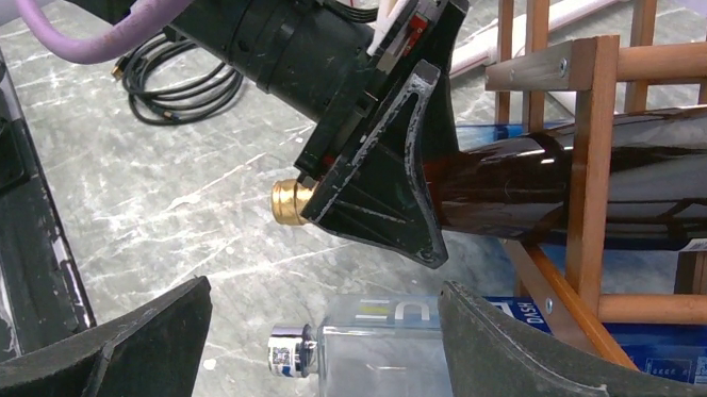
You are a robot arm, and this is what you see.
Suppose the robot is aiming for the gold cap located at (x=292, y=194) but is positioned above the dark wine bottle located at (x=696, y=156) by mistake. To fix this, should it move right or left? Left.
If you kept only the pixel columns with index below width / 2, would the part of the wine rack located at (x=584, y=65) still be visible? No.
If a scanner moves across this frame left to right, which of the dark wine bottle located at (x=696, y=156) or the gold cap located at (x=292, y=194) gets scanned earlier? The gold cap.
